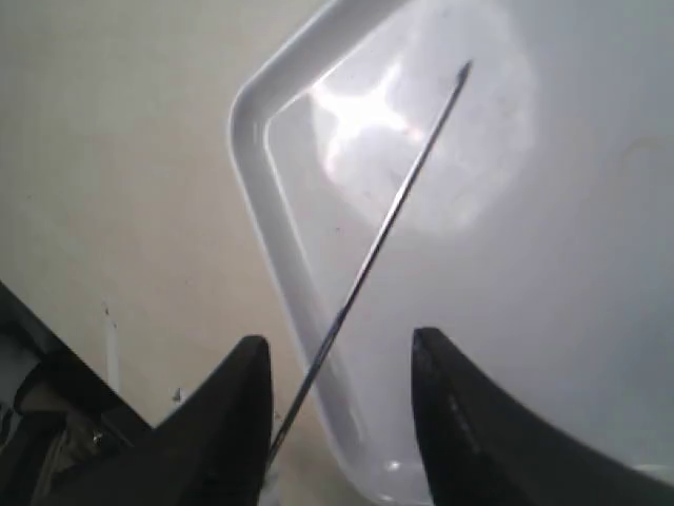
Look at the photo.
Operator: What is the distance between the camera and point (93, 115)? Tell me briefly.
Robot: Close to 15.1 in.
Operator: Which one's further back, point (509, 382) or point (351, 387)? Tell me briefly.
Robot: Point (351, 387) is deeper.
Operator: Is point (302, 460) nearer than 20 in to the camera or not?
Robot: Yes.
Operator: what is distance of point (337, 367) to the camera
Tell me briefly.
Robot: Looks like 9.3 in.
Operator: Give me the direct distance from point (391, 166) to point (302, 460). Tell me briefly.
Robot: 6.5 in or so.
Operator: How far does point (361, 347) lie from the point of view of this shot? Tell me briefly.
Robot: Estimated at 8.8 in.
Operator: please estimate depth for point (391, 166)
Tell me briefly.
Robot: Depth: 7.8 in.
